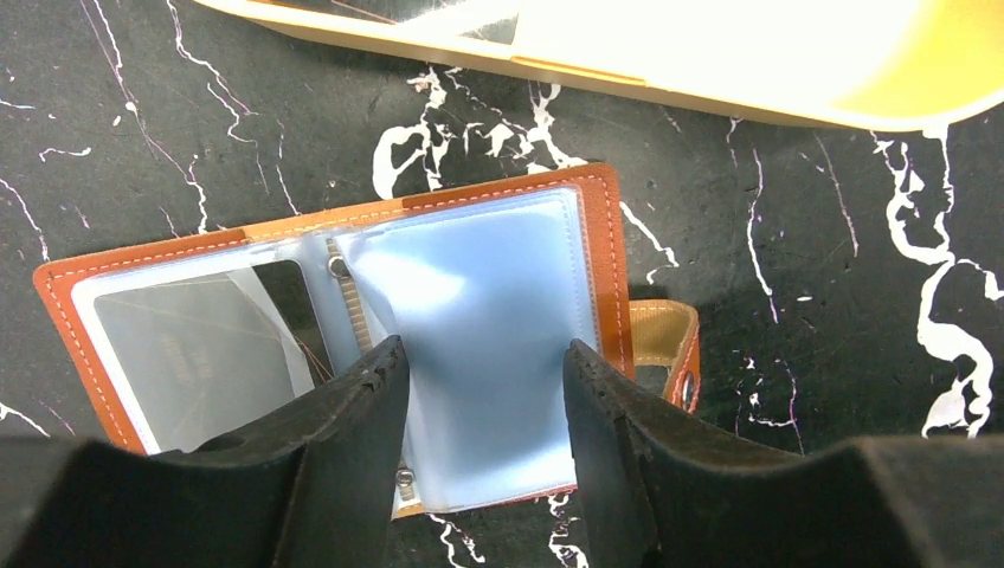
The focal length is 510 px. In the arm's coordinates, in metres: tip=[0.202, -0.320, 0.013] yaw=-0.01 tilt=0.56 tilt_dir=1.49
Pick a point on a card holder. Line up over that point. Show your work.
Card holder: pixel (211, 322)
Spot straight below the gripper: (484, 349)
Error right in the picture ≈ -0.080 m
Error up in the picture ≈ 0.008 m
Picture right, in the arm's axes = (cos(yaw), sin(yaw)) = (cos(-0.01), sin(-0.01)) = (1.000, -0.010)
Picture up, in the arm's axes = (-sin(yaw), cos(yaw)) = (0.010, 1.000)
Move = error right × picture right + error up × picture up = -0.080 × (1.000, -0.010) + 0.008 × (0.010, 1.000) = (-0.080, 0.009) m
New position = tip + move = (0.202, -0.320) + (-0.080, 0.009) = (0.122, -0.311) m
Distance to move = √((-0.080)² + 0.009²) = 0.081 m
Lined up already (within 0.02 m)? 0.081 ≥ 0.02, so no
